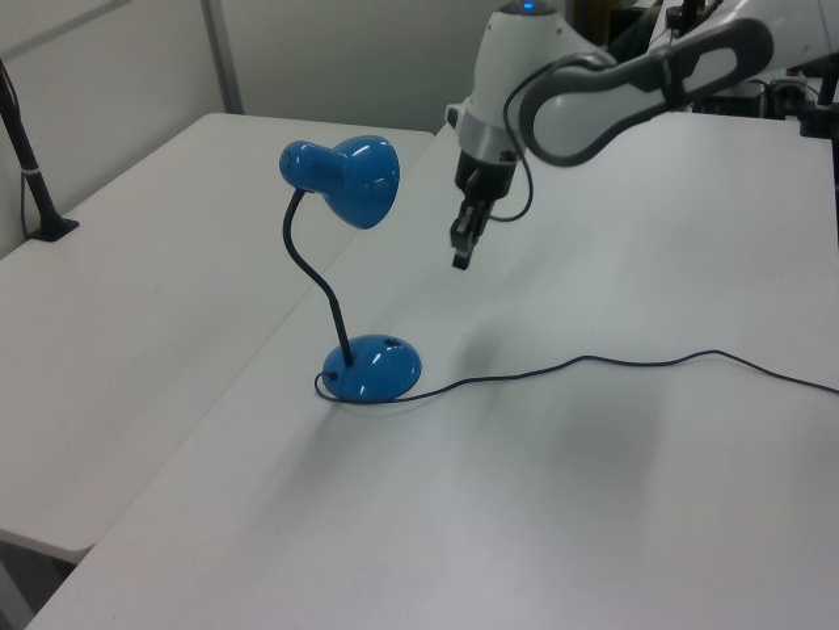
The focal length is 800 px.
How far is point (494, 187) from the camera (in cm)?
101.8
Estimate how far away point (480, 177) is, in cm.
101.1
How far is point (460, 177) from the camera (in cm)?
102.9
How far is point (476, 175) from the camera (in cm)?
101.1
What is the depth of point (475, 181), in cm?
101.6
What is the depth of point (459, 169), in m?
1.031
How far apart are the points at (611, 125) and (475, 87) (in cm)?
19.8
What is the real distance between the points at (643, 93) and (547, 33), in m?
0.150
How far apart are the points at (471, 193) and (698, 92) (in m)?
0.312
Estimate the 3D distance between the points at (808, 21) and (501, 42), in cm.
31.5
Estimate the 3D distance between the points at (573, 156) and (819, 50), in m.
0.263
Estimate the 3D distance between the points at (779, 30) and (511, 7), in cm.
28.9
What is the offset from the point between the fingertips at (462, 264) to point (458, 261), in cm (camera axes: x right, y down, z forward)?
-0.6, -0.3, -1.7
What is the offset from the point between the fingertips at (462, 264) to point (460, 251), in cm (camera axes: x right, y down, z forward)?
-0.3, -1.6, -2.8
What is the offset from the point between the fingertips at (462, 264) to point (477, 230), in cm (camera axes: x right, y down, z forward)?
1.8, -4.2, -5.8
